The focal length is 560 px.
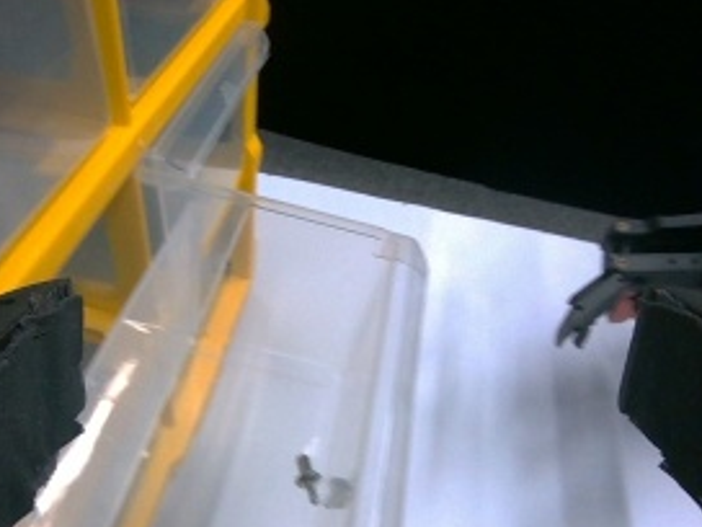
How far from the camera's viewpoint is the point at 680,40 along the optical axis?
3.605 ft

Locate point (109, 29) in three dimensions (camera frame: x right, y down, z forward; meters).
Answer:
(-0.066, -0.064, 0.150)

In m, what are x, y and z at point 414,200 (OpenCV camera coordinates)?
(0.147, -0.151, 1.370)

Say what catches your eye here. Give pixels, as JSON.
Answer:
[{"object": "small screw", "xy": [308, 474]}]

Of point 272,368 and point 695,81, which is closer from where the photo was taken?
point 272,368

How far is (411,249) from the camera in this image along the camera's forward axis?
0.185m

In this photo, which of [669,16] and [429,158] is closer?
[669,16]

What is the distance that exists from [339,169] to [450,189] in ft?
0.915

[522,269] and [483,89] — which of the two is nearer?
[522,269]

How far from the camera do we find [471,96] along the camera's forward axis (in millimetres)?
1236

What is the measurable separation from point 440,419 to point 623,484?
11.7cm

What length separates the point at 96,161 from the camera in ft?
0.524

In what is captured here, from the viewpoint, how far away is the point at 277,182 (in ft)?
1.667

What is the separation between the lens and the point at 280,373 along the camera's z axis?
1.149 feet

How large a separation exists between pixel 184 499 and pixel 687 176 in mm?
1338

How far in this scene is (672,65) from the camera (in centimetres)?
113.3

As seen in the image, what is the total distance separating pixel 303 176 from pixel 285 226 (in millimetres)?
1188

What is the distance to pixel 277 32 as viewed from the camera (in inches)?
47.12
